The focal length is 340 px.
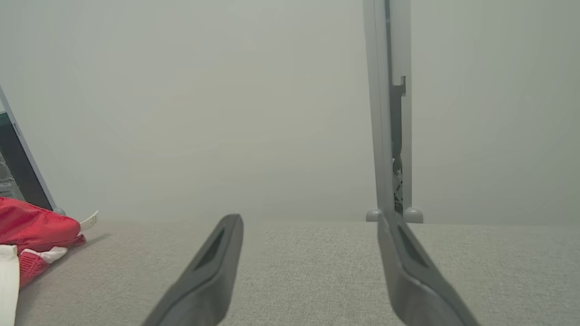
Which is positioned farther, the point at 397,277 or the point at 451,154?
the point at 451,154

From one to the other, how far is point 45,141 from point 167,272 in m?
0.790

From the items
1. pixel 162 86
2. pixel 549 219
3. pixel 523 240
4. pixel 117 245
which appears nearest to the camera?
pixel 523 240

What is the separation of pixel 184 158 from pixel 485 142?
0.624 metres

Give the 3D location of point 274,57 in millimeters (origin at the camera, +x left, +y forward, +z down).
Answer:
(29, 632, -196)

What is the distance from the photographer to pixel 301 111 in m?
0.655

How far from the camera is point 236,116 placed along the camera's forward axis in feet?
2.311

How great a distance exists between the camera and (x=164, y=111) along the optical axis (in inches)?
29.84

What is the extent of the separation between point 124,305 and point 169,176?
0.537 m

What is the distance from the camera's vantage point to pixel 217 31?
64.8 cm

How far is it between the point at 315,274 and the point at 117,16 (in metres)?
0.677

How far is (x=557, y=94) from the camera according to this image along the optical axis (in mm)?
501

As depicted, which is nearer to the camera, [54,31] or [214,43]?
[214,43]

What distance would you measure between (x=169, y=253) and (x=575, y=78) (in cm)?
62.7

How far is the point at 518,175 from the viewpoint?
56.7 cm

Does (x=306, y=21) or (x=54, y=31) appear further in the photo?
(x=54, y=31)

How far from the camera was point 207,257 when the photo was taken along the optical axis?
3.52 inches

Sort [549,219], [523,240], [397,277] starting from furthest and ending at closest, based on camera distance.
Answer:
[549,219], [523,240], [397,277]

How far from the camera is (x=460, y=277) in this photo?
28.1cm

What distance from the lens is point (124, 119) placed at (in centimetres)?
80.2

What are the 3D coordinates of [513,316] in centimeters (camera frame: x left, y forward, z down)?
(-16.1, 23.2, 11.1)

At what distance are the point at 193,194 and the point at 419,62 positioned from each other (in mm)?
576

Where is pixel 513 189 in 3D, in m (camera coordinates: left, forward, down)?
(-0.398, 0.580, 0.048)
